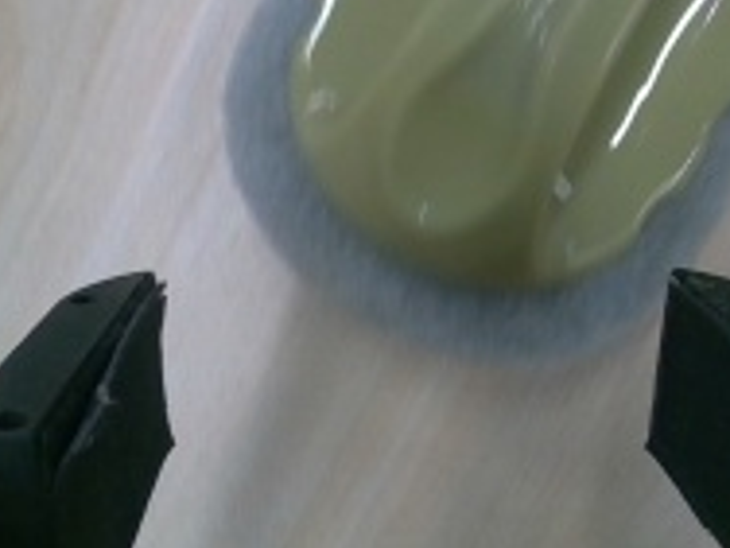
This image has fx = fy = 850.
Question: I want to know how far the spot at column 557, row 25 is from the camera. A rough figure will do.
Answer: around 10 centimeters

Question: Range to the spot at column 588, row 110? A rough figure will do.
Answer: around 11 centimeters

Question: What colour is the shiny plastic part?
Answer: Olive green

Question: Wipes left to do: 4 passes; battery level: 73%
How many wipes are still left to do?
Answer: 4 passes

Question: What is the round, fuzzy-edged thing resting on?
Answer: A pale wood-grain surface

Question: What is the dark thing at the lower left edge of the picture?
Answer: It is one of the gripper's black fingers.

